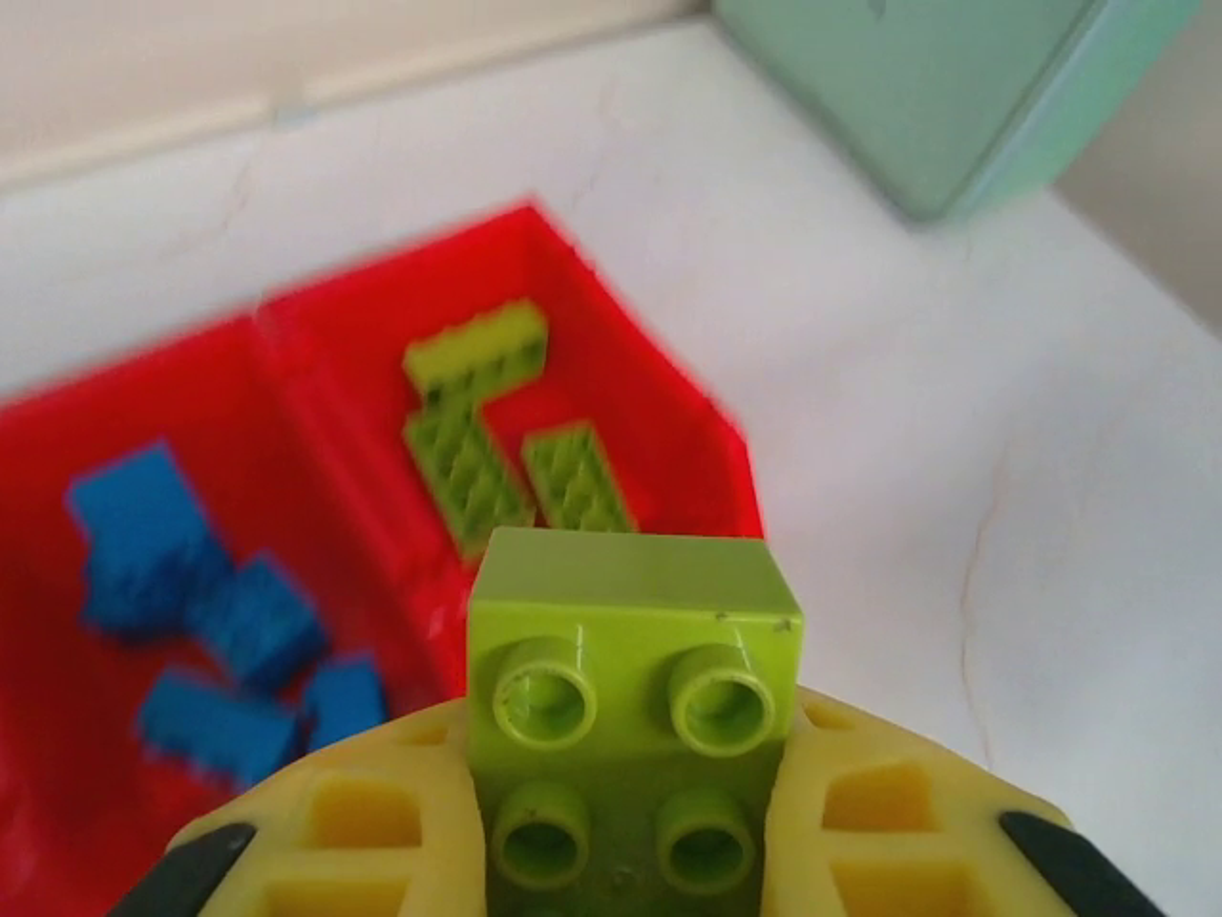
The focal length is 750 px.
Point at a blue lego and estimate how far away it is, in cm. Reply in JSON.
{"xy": [239, 740], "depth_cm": 24.1}
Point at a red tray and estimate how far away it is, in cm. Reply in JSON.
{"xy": [281, 402], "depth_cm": 25.7}
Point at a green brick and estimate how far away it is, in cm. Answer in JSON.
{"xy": [634, 658], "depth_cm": 7.1}
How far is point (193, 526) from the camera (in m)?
0.24
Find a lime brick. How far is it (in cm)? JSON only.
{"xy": [478, 362], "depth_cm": 32.9}
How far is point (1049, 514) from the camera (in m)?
0.37
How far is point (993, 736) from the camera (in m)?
0.31
